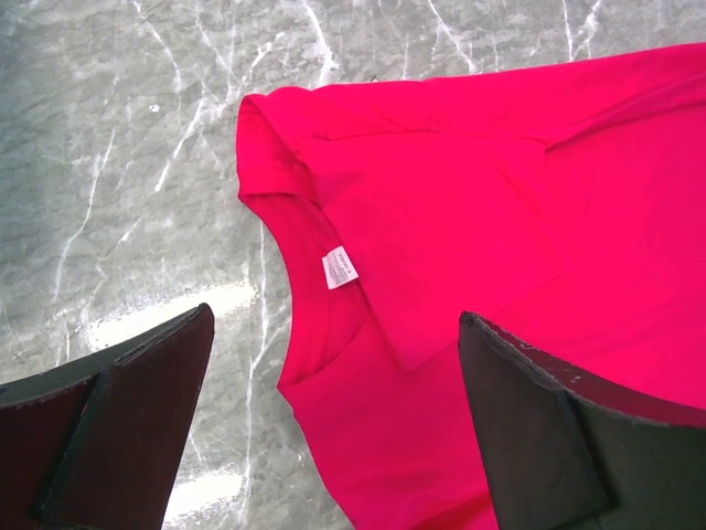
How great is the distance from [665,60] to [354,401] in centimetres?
43.8

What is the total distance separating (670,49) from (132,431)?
54.5 centimetres

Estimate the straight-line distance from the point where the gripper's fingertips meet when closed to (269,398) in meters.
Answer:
0.19

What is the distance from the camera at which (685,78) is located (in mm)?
416

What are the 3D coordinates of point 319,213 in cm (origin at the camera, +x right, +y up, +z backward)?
(-2.5, 4.1, -33.1)

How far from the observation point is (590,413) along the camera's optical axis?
0.221ft

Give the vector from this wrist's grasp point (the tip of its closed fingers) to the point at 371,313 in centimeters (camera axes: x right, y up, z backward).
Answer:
(2.1, -1.6, -17.9)

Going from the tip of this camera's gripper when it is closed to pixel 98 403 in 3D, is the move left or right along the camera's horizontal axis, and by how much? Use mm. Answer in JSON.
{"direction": "left", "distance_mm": 44}

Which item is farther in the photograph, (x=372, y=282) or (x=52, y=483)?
(x=372, y=282)

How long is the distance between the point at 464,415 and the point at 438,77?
0.28 meters

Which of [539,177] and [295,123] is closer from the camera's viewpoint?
[295,123]

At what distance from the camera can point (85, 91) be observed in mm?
324

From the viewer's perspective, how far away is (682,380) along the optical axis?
14.43 inches

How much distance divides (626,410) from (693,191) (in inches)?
17.35

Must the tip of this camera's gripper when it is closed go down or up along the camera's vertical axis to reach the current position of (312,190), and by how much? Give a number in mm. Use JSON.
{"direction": "up", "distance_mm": 77}

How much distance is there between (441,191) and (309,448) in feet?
0.72

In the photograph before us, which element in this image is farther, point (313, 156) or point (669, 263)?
point (669, 263)

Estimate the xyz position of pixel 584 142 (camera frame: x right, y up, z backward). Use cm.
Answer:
(20.8, 11.2, -38.4)

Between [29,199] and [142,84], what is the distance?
119mm

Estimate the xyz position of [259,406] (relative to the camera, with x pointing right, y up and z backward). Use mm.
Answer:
(-66, -100, -309)

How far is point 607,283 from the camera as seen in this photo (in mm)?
367

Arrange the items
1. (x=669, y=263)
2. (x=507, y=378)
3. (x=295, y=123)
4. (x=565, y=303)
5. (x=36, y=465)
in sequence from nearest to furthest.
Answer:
(x=36, y=465) < (x=507, y=378) < (x=295, y=123) < (x=565, y=303) < (x=669, y=263)

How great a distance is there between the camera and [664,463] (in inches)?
2.06

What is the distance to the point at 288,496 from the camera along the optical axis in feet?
0.99

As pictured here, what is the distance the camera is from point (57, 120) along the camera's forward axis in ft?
1.04

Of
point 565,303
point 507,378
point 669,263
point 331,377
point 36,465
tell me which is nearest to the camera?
point 36,465

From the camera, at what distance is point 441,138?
35.8 centimetres
